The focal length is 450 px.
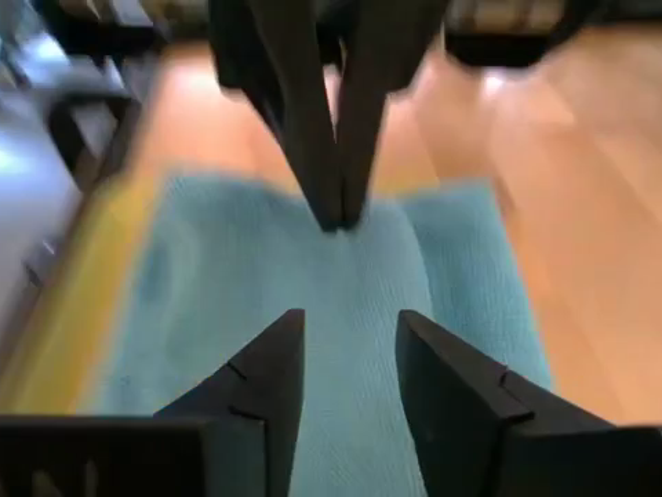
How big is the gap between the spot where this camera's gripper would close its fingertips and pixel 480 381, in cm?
4.5

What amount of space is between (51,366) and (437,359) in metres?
0.244

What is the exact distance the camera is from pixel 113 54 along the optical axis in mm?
159

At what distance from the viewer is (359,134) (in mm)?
139

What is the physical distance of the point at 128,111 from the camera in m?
0.407

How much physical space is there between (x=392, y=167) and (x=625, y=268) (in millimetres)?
179

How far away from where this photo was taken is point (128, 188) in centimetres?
35.1

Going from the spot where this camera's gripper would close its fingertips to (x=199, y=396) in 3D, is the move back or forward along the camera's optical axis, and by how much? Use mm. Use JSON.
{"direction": "back", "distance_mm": 48}

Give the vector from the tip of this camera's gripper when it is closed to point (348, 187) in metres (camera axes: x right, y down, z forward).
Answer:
(0.000, -0.039, 0.031)

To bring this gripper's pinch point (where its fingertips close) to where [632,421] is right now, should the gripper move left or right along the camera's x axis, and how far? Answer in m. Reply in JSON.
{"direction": "right", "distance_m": 0.146}

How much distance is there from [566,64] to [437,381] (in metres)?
0.539

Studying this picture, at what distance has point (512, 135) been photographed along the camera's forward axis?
0.405m

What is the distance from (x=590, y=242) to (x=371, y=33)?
0.821 feet

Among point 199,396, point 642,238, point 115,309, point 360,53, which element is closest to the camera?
point 199,396

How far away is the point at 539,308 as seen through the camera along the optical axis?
0.276 metres

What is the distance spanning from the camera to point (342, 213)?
5.58 inches

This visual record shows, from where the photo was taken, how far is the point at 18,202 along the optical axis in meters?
1.617

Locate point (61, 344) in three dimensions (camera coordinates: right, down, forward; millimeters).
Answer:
(-157, 56, 251)

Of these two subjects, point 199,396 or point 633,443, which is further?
point 199,396

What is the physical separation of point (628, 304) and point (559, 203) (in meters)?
0.093

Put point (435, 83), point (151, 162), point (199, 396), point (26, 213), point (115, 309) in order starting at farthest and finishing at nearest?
point (26, 213) > point (435, 83) > point (151, 162) > point (115, 309) > point (199, 396)

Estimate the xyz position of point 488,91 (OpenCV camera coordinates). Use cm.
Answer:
(15.9, -15.9, 45.9)

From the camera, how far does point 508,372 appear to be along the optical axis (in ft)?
0.232

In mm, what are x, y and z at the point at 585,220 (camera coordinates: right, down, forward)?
(184, -20, 330)

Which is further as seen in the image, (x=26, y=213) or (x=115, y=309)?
(x=26, y=213)

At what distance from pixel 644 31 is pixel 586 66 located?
0.145m
